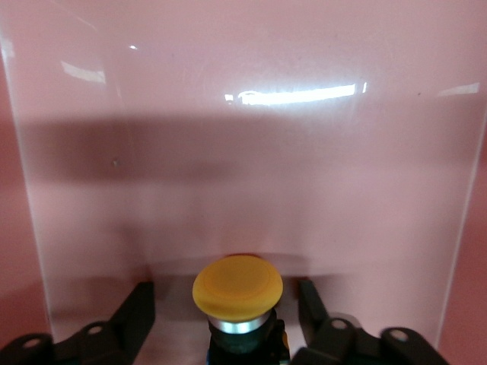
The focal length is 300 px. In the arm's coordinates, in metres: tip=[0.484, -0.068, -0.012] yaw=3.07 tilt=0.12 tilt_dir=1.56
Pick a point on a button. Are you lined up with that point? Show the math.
Button: at (237, 296)
Spot straight below the gripper: (225, 290)
Offset right in the picture ≈ 0.007 m
Offset up in the picture ≈ 0.022 m, after correcting for the viewing angle (in raw pixels, the point is below the landing spot)
Picture right, in the arm's axes = (cos(yaw), sin(yaw)) = (cos(3.07), sin(3.07)) = (-0.997, 0.072)
Picture up, in the arm's axes = (-sin(yaw), cos(yaw)) = (-0.072, -0.997)
Move = offset right × picture right + offset up × picture up = 0.007 × (-0.997, 0.072) + 0.022 × (-0.072, -0.997) = (-0.009, -0.021) m
Target = tip + move = (0.484, -0.068) + (-0.009, -0.021) = (0.475, -0.089) m
Distance to move = √((-0.009)² + (-0.021)²) = 0.023 m
Lined up (within 0.02 m)? 0.023 ≥ 0.02, so no
